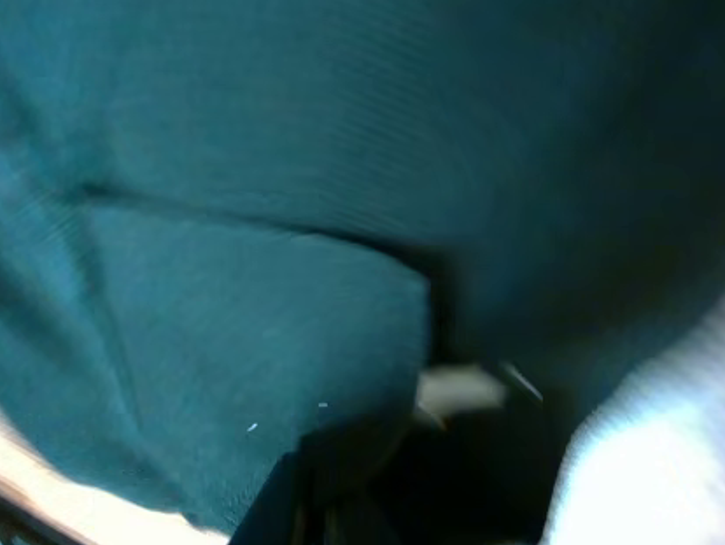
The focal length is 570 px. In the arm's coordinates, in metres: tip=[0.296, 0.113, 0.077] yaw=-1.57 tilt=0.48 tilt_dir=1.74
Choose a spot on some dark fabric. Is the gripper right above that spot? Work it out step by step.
Dark fabric: pixel (324, 177)
Where the gripper would land: (454, 269)
Gap right in the picture ≈ -0.043 m
Gap up in the picture ≈ 0.020 m
Picture right, in the arm's axes = (cos(yaw), sin(yaw)) = (cos(-1.57), sin(-1.57)) = (0.001, -1.000)
Picture up, in the arm's axes = (-sin(yaw), cos(yaw)) = (1.000, 0.001)
Move = gap right · picture right + gap up · picture up = -0.043 · (0.001, -1.000) + 0.020 · (1.000, 0.001) = (0.020, 0.043) m
New position = tip + move = (0.296, 0.113) + (0.020, 0.043) = (0.316, 0.156) m
Distance to move = √(0.020² + 0.043²) = 0.047 m
Lined up (within 0.02 m)? 0.047 ≥ 0.02, so no
